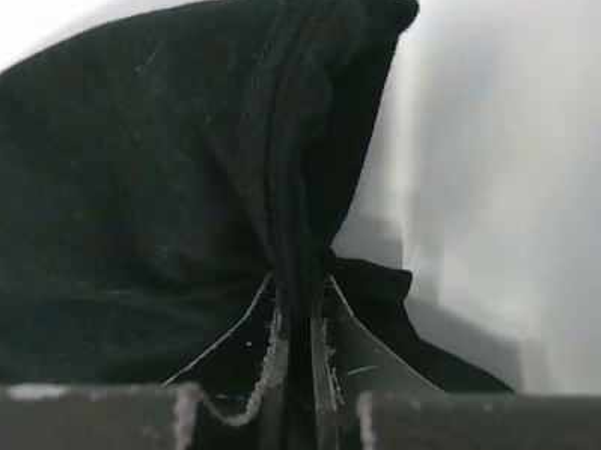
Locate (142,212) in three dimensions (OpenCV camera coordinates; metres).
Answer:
(-0.039, -0.003, 0.145)

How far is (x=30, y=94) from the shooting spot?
14.1cm

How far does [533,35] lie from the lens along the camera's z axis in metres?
0.136

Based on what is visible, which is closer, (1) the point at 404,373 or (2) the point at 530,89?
(1) the point at 404,373

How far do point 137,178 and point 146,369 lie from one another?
0.172 feet

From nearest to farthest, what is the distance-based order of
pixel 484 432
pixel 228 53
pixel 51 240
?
1. pixel 484 432
2. pixel 228 53
3. pixel 51 240

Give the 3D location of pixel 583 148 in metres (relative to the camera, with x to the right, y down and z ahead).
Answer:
(0.071, -0.019, 0.145)

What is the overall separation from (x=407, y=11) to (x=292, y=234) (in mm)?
55

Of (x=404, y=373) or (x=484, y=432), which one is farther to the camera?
(x=404, y=373)

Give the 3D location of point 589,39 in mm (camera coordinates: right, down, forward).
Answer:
(68, -43, 135)

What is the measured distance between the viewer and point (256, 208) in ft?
0.438

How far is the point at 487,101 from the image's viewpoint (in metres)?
0.143

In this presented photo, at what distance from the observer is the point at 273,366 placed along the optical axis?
8.6 centimetres

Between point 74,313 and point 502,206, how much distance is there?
0.385ft

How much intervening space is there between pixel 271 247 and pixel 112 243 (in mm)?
44

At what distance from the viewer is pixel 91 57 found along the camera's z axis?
0.137m

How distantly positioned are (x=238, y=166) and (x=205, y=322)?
0.146 ft

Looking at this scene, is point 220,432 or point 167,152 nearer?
point 220,432

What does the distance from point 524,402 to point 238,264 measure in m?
0.116

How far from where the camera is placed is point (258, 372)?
84 millimetres

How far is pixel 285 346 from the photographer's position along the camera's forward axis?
0.095 meters

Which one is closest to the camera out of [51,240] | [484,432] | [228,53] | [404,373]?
[484,432]

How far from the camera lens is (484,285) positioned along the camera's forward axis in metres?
0.163
